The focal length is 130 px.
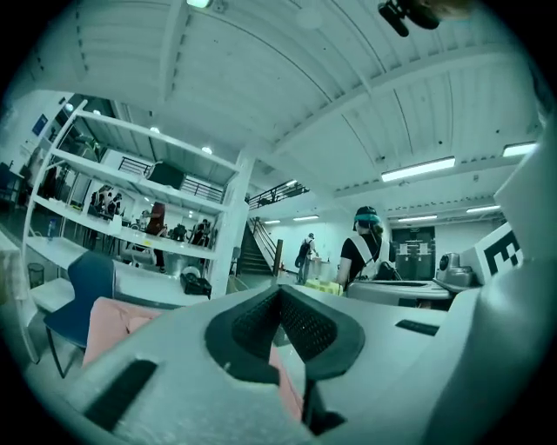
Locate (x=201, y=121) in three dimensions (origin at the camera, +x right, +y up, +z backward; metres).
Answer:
(-1.174, 1.488, -1.532)

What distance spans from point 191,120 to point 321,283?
122.40 inches

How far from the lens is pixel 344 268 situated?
812mm

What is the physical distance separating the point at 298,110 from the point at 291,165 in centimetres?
103.3

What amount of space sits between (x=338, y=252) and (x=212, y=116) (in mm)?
3944

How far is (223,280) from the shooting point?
127.3cm

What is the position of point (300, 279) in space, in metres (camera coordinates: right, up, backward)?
(0.581, -1.638, -3.360)

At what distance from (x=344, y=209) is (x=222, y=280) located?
329.8 cm

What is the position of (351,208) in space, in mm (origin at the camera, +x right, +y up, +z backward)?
(2016, 319, -3409)

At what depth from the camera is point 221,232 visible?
1234 millimetres

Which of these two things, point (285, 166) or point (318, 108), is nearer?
point (318, 108)

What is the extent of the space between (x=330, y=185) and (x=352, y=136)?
1.460 m

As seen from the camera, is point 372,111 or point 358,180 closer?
point 372,111

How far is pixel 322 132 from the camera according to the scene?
5.279 ft

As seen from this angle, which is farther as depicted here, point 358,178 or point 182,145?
point 358,178

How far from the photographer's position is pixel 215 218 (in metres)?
1.478

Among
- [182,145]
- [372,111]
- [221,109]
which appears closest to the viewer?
[182,145]

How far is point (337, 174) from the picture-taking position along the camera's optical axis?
2492 millimetres

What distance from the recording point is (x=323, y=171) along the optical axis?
2.501 meters

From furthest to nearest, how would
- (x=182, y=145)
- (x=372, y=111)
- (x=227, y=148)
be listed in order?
1. (x=227, y=148)
2. (x=372, y=111)
3. (x=182, y=145)

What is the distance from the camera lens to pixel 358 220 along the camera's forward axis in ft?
3.027

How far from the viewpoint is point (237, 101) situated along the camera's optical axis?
4.211 ft

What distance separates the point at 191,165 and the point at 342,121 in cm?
186.7
